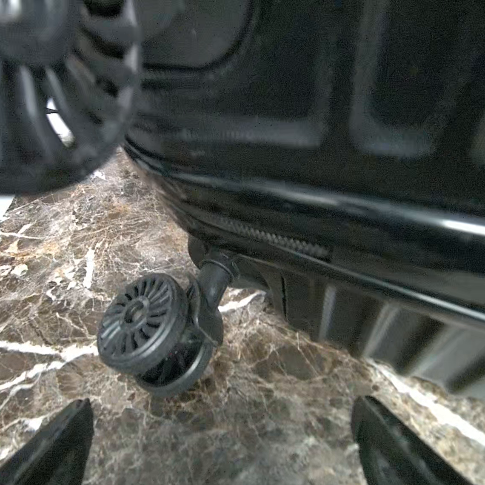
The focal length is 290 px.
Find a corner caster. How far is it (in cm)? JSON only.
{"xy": [162, 325], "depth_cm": 13.5}
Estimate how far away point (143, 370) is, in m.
0.13
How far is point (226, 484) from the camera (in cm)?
13.3
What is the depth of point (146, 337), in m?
0.14
